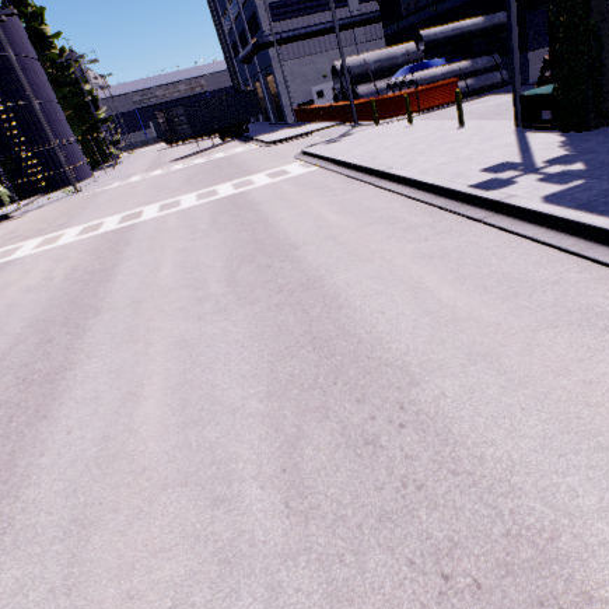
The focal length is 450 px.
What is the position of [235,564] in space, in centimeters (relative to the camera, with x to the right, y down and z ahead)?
(-44, 173, 312)

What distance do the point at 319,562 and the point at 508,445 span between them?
1579mm

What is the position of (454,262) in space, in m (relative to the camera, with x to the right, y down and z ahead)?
(2.19, -0.62, 6.28)

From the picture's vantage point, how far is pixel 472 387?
3923 millimetres

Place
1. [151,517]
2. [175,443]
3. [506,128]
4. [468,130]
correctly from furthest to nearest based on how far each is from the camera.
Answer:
[468,130] > [506,128] > [175,443] > [151,517]

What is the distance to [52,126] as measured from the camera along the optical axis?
35.1 m

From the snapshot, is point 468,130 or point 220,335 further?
point 468,130

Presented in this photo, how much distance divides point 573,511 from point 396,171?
9.79 meters

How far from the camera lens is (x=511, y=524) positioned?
108 inches

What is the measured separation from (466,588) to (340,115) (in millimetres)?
29492

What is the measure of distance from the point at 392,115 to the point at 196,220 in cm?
1488

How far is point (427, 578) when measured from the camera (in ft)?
8.64

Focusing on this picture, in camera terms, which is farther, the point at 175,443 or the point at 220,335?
the point at 220,335

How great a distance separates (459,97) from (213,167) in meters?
14.6

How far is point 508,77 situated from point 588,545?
2864cm

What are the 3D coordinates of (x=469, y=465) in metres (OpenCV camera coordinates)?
(1.22, 1.17, 3.22)

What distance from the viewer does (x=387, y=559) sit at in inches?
111

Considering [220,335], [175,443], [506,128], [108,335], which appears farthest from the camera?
[506,128]

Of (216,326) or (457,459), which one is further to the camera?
(216,326)

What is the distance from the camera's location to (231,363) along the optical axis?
18.1 ft

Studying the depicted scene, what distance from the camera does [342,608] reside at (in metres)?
2.65

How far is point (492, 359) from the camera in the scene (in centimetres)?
418

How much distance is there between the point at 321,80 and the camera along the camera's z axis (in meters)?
40.3
